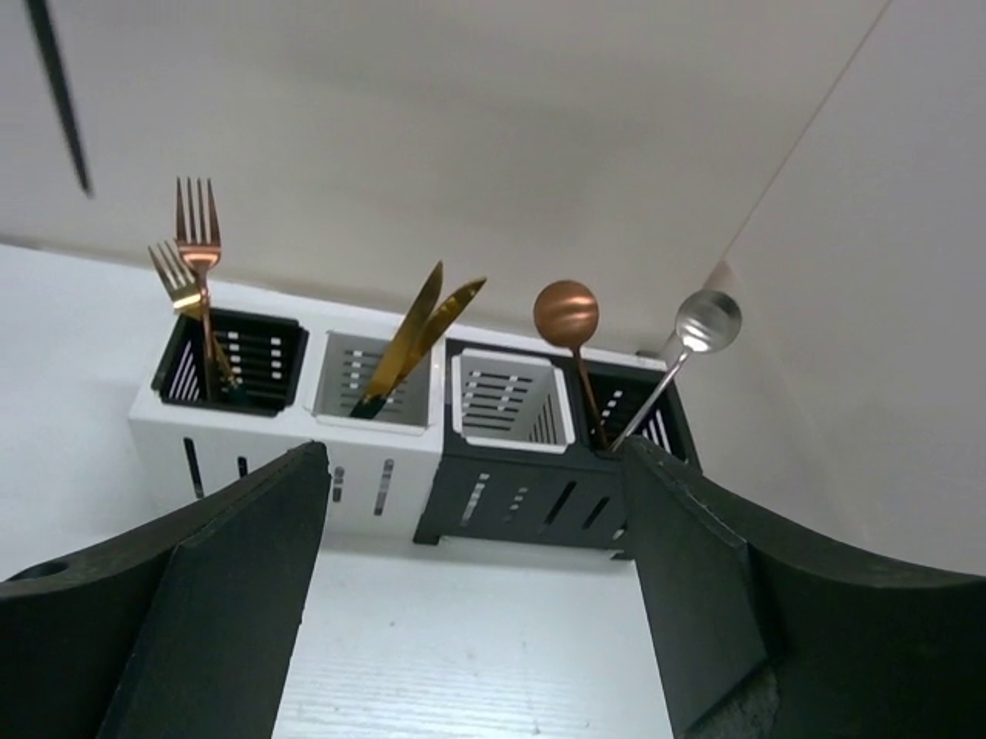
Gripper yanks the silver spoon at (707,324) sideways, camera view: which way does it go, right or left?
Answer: Left.
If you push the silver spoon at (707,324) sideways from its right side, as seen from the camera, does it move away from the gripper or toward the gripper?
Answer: Toward the gripper.
